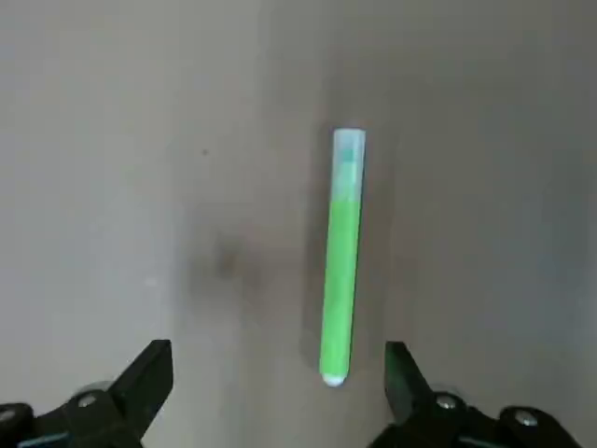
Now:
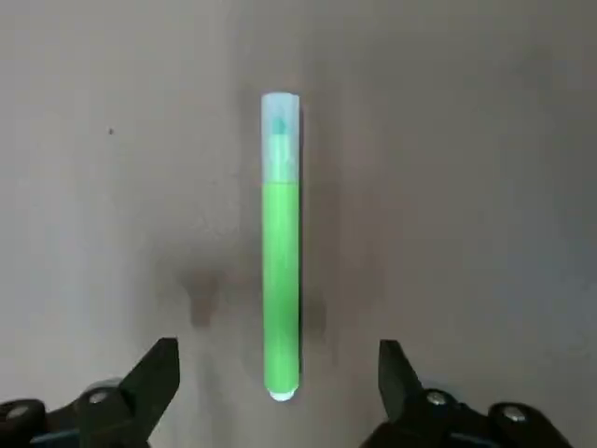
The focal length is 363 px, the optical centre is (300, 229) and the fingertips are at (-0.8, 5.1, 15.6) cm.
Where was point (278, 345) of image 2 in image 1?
[333, 335]
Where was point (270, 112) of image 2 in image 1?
[340, 144]
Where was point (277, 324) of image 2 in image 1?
[333, 317]
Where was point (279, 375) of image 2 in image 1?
[333, 361]
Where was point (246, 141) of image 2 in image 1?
[319, 165]
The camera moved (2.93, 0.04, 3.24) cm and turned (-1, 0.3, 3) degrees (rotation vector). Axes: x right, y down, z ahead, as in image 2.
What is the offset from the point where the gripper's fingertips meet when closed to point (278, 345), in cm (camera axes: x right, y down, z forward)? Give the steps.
Same point in image 1: (333, 335)
Lens distortion: small
With the camera's turn undone = (333, 335) rotated by (1, -0.3, -3) degrees = (336, 326)
Shift in x = 336 − 278 = 58 px
Pixels from centre = 336 − 300 = 36 px
Depth = (focal length × move right − pixels from centre × move ahead) ÷ shift = (363 × 2.93 − 36 × 3.24) ÷ 58 = (1063.59 − 116.64) ÷ 58 = 946.95 ÷ 58 = 16.3 cm
Right of the camera = (x − centre x) × depth ÷ focal length = (278 − 300) × 16.3 ÷ 363 = -1.0 cm
Down from the camera = (y − centre y) × depth ÷ focal length = (345 − 229) × 16.3 ÷ 363 = 5.2 cm
Offset = (right, down, depth) − fingertips = (-1.0, 5.2, 16.3) − (-0.8, 5.1, 15.6) = (-0.2, 0.1, 0.7) cm
Between the fingers? maybe
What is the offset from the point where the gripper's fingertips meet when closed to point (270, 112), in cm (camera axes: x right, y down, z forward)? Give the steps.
Same point in image 1: (340, 144)
Lens distortion: small
With the camera's turn undone = (340, 144) rotated by (1, -0.3, -3) degrees = (334, 135)
Shift in x = 334 − 270 = 64 px
Pixels from centre = 334 − 300 = 34 px
Depth = (focal length × move right − pixels from centre × move ahead) ÷ shift = (363 × 2.93 − 34 × 3.24) ÷ 64 = (1063.59 − 110.16) ÷ 64 = 953.43 ÷ 64 = 14.9 cm
Right of the camera = (x − centre x) × depth ÷ focal length = (270 − 300) × 14.9 ÷ 363 = -1.2 cm
Down from the camera = (y − centre y) × depth ÷ focal length = (112 − 229) × 14.9 ÷ 363 = -4.8 cm
Offset = (right, down, depth) − fingertips = (-1.2, -4.8, 14.9) − (-0.8, 5.1, 15.6) = (-0.4, -9.9, -0.7) cm
Between the fingers? no
